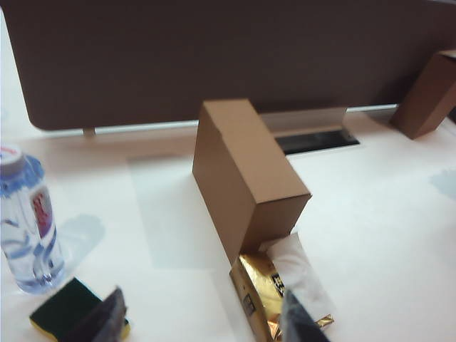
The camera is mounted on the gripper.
**How does the arm need to move the fingertips, in the gripper frame, to reach the sponge at <68, 309>?
A. 21 centimetres right / 28 centimetres up / 21 centimetres forward
B. 21 centimetres left / 28 centimetres down / 21 centimetres forward
C. 21 centimetres left / 28 centimetres up / 21 centimetres forward
D. 21 centimetres right / 28 centimetres down / 21 centimetres forward**
B. 21 centimetres left / 28 centimetres down / 21 centimetres forward

**Fingertips to the tissue pack at <267, 291>, what's the distance?
A. 136 centimetres
B. 253 centimetres
C. 39 centimetres
D. 73 centimetres**
C. 39 centimetres

**If I wanted my jaws lined up with the bottle at <27, 221>, how far would I slide sideways?
A. 22 centimetres right
B. 22 centimetres left**
B. 22 centimetres left

**Is the tool tip left of the box at <246, 177>?
A. Yes
B. No**
A. Yes

